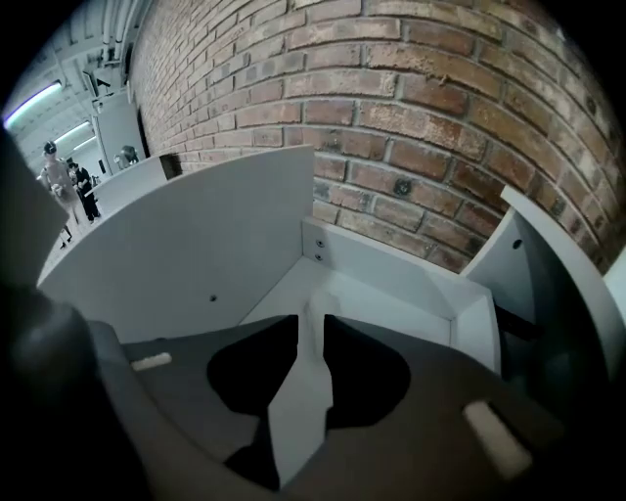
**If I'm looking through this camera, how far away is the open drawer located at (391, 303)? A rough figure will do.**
200 millimetres

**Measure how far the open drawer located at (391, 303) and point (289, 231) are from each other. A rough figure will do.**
188 millimetres

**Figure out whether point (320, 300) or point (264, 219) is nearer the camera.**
Point (264, 219)

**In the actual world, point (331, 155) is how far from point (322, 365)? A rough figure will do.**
373 millimetres

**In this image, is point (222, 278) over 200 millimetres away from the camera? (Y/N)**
N

